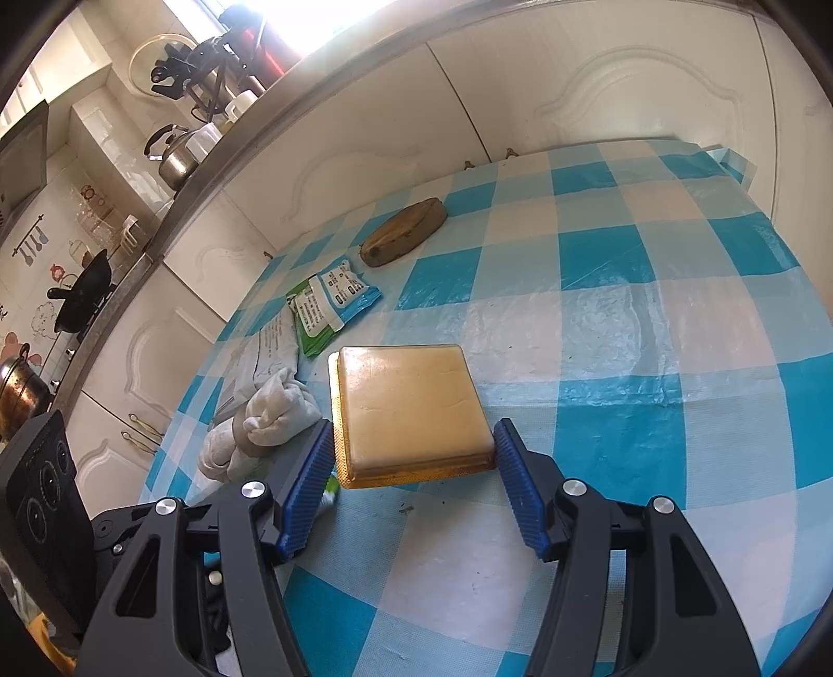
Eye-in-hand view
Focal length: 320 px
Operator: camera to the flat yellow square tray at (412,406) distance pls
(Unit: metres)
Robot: 0.119 m
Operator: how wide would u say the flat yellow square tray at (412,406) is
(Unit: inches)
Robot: 2.2 in
